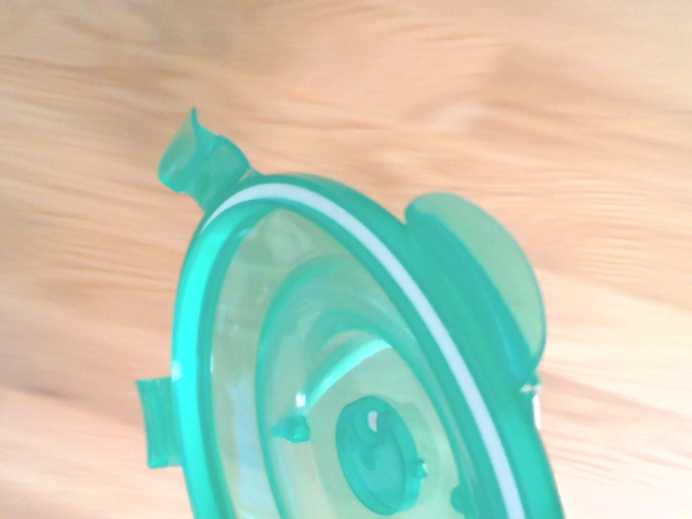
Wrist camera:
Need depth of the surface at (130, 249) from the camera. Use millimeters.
Approximately 365 mm.

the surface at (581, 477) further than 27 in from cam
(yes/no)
No.

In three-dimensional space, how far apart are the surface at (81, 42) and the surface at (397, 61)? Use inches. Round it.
Approximately 7 in.

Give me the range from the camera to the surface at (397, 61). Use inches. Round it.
Approximately 14 in.

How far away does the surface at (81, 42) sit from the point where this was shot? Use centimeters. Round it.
Approximately 36 cm.

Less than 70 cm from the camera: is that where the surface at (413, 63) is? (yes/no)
Yes.

